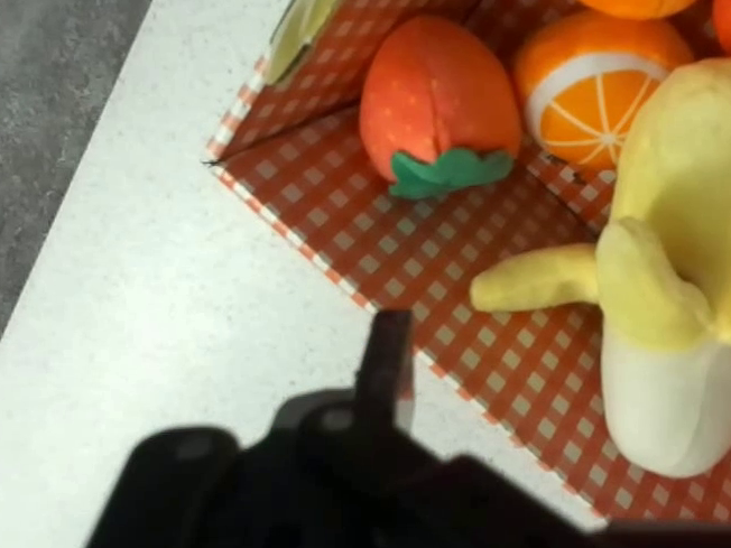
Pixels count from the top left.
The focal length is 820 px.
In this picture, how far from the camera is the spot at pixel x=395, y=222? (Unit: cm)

26.2 cm.

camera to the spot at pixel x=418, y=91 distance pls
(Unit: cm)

23.4 cm.

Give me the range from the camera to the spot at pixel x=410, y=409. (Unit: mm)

145 mm.

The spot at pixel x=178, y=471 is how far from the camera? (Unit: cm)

10.8 cm.

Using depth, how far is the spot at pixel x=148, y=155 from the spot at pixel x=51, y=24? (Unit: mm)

1242 mm.

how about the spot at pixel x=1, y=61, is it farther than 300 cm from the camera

No.

